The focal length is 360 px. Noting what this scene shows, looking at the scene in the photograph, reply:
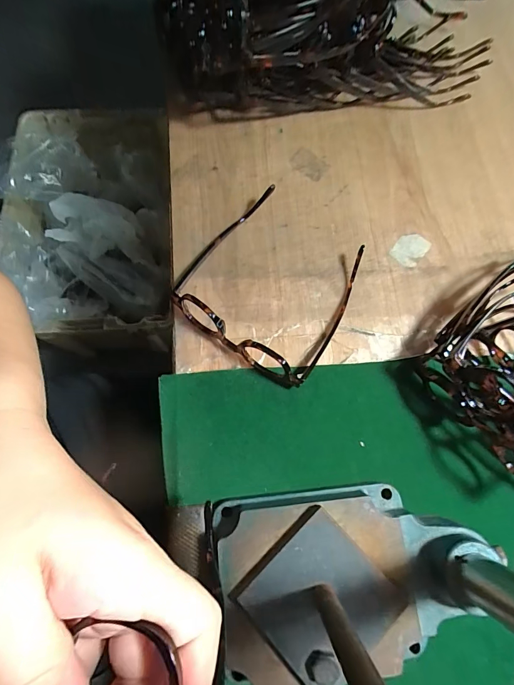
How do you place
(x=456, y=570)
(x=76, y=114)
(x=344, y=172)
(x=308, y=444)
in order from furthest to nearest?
1. (x=76, y=114)
2. (x=344, y=172)
3. (x=308, y=444)
4. (x=456, y=570)

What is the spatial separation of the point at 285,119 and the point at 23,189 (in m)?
0.749

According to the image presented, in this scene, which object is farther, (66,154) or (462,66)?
(66,154)

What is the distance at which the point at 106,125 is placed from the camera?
835mm

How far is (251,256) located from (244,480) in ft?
0.670

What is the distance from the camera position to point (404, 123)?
0.401 m

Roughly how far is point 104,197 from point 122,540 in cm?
99.1

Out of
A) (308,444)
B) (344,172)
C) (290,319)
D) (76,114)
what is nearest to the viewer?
(308,444)

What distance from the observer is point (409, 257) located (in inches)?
13.85

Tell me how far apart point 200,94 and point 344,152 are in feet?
0.563

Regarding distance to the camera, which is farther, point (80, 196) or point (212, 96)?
point (80, 196)

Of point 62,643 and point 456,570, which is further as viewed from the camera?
point 456,570

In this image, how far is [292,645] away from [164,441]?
160mm

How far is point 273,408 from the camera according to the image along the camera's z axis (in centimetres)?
30.6

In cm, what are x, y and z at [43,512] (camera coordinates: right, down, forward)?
(-6.9, 5.5, 11.6)

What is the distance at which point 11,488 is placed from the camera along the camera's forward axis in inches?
4.65

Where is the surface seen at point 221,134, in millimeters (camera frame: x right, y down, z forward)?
(-37, -221, 376)

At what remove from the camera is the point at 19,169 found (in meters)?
0.829

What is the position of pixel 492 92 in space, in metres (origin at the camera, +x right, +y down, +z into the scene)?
(0.272, -0.289, 0.403)

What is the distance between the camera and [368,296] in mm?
338

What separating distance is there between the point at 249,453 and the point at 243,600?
0.323 feet

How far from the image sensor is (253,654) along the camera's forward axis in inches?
9.14

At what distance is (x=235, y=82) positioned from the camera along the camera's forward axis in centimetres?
35.1
